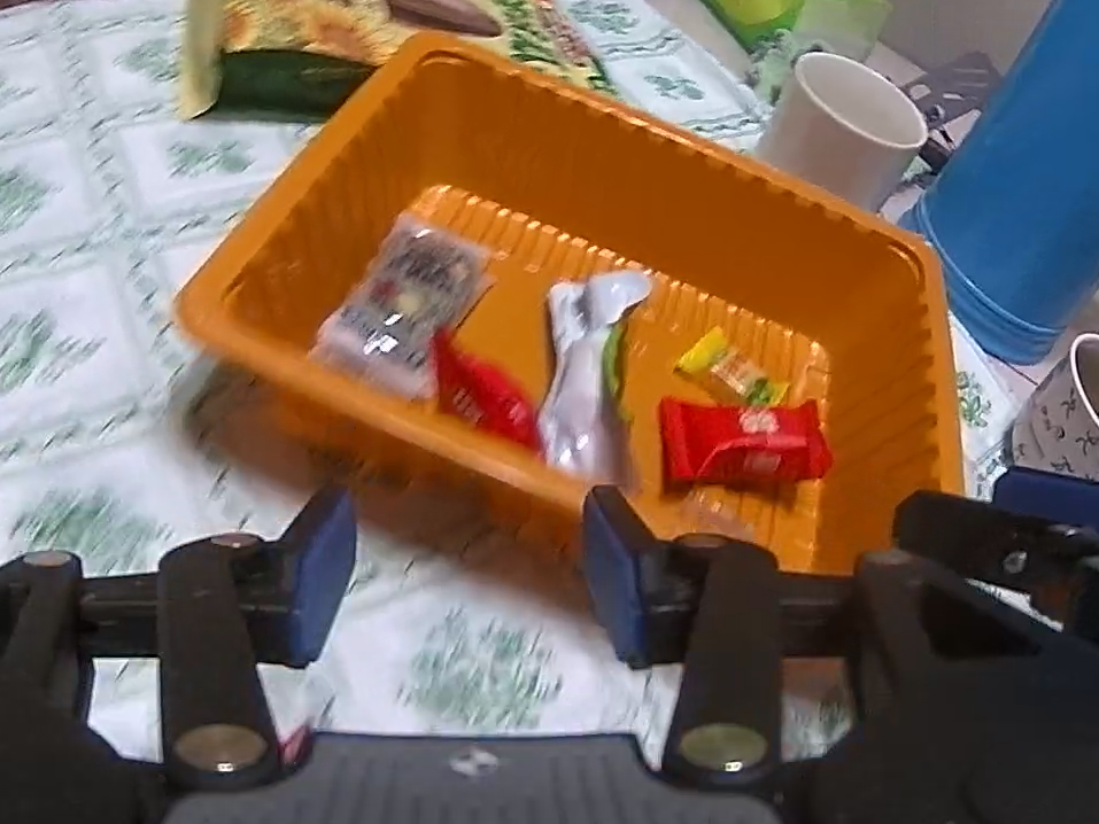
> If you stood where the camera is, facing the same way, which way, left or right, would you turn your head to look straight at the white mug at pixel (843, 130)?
Right
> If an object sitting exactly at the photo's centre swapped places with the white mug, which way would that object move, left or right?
Right
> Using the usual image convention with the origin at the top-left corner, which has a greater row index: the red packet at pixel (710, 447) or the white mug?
The red packet
